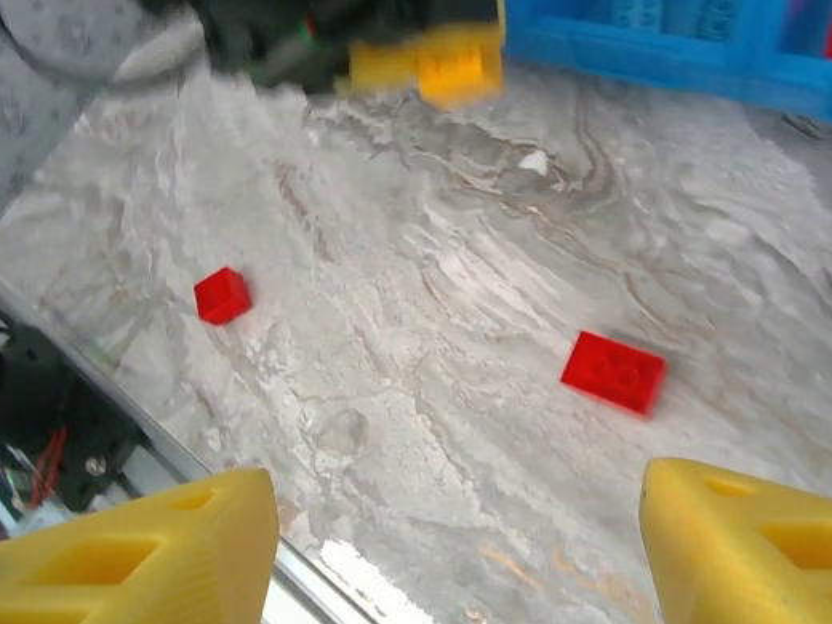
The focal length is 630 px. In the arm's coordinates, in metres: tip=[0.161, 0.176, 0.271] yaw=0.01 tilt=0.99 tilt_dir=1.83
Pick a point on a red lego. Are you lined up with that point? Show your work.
Red lego: pixel (613, 370)
Spot straight below the gripper: (649, 561)
Gap right in the image ≈ -0.001 m
Gap up in the image ≈ 0.091 m
Image right, in the arm's axes = (cos(yaw), sin(yaw)) = (cos(0.01), sin(0.01)) = (1.000, 0.010)
Image up, in the arm's axes = (-sin(yaw), cos(yaw)) = (-0.010, 1.000)
Move = gap right · image right + gap up · image up = -0.001 · (1.000, 0.010) + 0.091 · (-0.010, 1.000) = (-0.002, 0.091) m
New position = tip + move = (0.161, 0.176) + (-0.002, 0.091) = (0.159, 0.267) m
Length of the move = √((-0.002)² + 0.091²) = 0.091 m
Lined up (within 0.02 m)? 0.091 ≥ 0.02, so no
